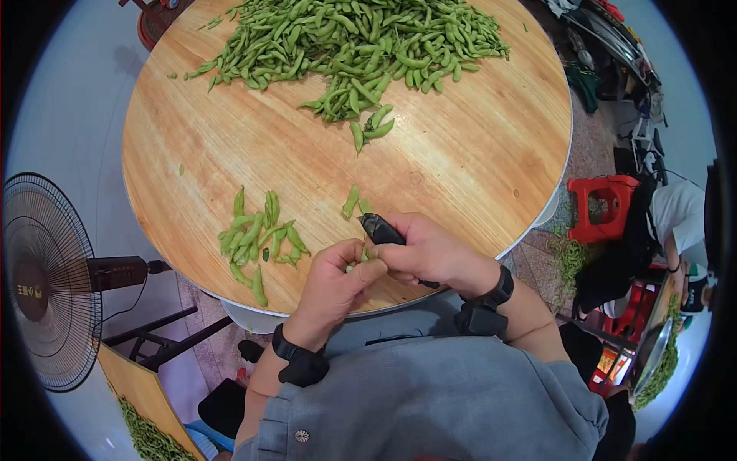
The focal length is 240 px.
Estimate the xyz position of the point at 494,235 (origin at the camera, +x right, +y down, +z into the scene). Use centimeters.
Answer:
(18.7, 2.1, 30.4)

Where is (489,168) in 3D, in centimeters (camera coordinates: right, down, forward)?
(18.6, -7.8, 31.0)

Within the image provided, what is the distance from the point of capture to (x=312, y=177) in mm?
312

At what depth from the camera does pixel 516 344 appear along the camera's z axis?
0.232m

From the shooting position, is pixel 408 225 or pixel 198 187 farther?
pixel 198 187

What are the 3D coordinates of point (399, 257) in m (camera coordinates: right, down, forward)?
(0.031, 0.033, 0.210)

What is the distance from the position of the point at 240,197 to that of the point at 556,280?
1.536m

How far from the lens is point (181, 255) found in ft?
1.013

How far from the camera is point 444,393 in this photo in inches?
6.49

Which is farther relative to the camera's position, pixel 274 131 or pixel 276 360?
pixel 274 131

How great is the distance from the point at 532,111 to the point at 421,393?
0.462 metres

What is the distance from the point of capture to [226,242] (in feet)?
0.966

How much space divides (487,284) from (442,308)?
0.129 metres

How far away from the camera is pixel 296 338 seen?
0.770 ft

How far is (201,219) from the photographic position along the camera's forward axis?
0.312 meters

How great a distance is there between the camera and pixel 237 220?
29.5 cm

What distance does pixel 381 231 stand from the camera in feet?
0.771

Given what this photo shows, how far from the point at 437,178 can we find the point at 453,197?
0.035 metres

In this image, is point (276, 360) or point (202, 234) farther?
point (202, 234)

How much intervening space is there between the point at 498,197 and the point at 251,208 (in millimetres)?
360

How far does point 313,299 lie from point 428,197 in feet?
0.638
